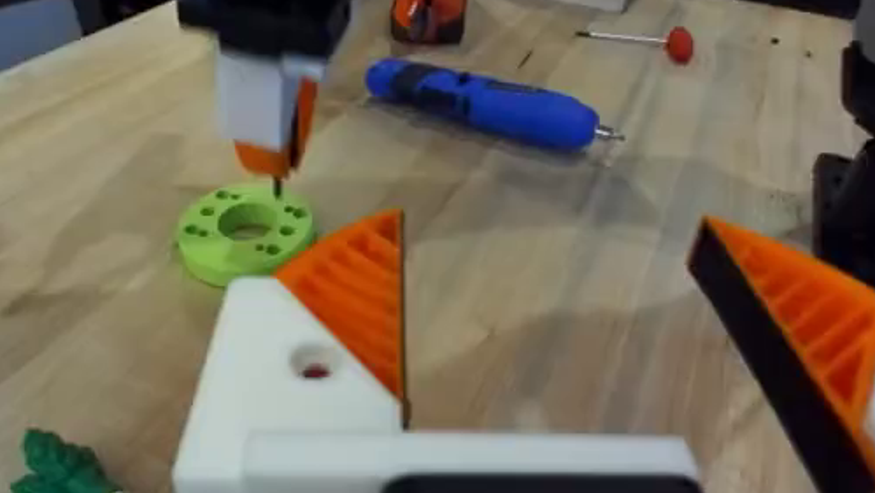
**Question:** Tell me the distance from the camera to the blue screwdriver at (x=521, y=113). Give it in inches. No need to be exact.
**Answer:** About 20 inches.

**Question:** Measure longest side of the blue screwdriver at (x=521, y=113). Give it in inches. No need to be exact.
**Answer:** About 9 inches.

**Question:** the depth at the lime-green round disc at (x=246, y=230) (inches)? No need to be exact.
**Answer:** About 17 inches.

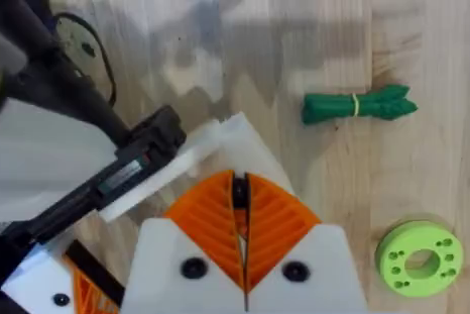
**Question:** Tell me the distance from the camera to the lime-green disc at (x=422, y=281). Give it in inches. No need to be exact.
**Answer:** About 16 inches.

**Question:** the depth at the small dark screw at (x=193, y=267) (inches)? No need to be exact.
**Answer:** About 5 inches.

